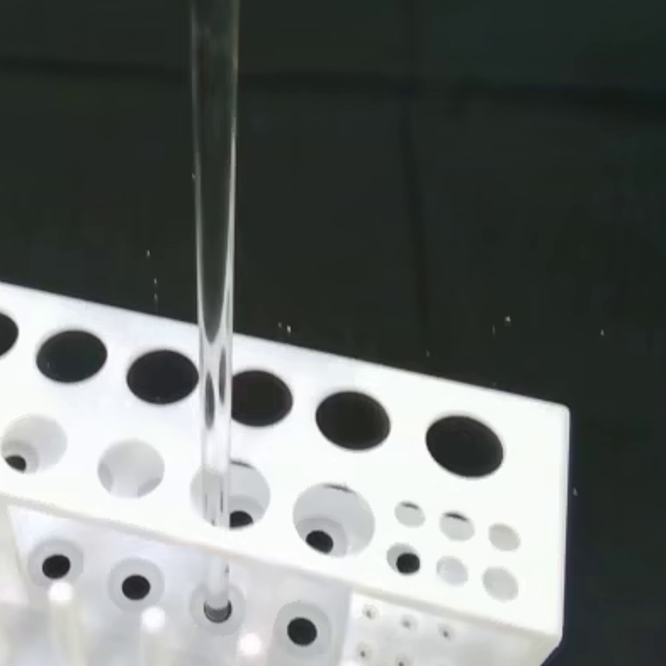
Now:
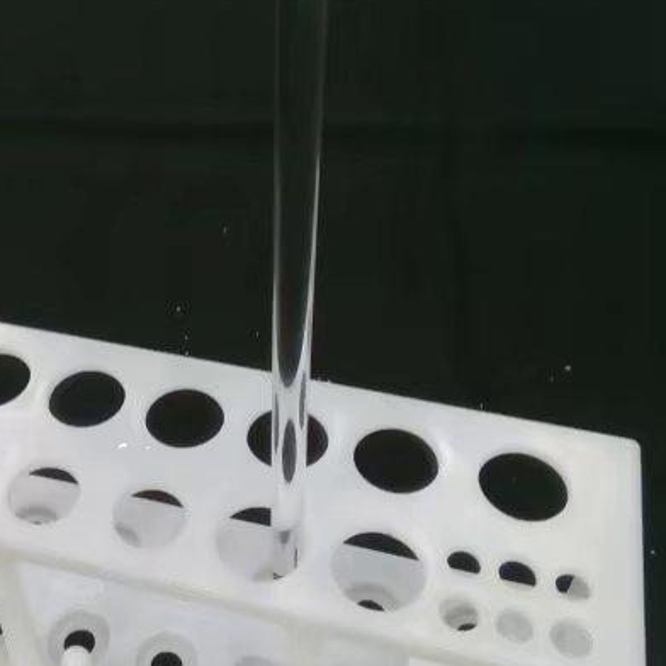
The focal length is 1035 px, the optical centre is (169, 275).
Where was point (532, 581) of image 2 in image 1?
[469, 531]
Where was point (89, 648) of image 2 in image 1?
[67, 573]
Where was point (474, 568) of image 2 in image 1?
[419, 518]
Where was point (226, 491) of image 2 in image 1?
[200, 446]
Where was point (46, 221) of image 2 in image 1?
[21, 158]
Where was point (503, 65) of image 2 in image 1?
[467, 10]
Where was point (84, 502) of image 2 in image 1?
[69, 454]
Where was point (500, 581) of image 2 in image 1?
[440, 530]
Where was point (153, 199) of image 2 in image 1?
[125, 138]
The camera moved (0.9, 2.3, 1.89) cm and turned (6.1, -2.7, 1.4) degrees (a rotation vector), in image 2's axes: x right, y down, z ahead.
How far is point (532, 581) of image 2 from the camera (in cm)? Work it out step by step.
Same point in image 1: (469, 531)
Lens distortion: small
Without the rotation = (469, 531) rotated by (-6.1, 2.7, -1.4) degrees = (541, 648)
Parallax in y = 648 - 581 = 67 px
Pixels from centre = 648 - 275 = 373 px
Depth = (focal length · move down - pixels from centre · move ahead) / parallax = (1035 · 2.3 - 373 · 1.89) / 67 = (2380.5 - 704.97) / 67 = 1675.53 / 67 = 25.0 cm
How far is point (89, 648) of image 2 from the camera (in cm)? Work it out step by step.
Same point in image 1: (67, 573)
Lens distortion: small
Without the rotation = (67, 573) rotated by (-6.1, 2.7, -1.4) degrees = (122, 697)
Parallax in y = 697 - 648 = 49 px
Pixels from centre = 697 - 275 = 422 px
Depth = (focal length · move down - pixels from centre · move ahead) / parallax = (1035 · 2.3 - 422 · 1.89) / 49 = (2380.5 - 797.58) / 49 = 1582.92 / 49 = 32.3 cm
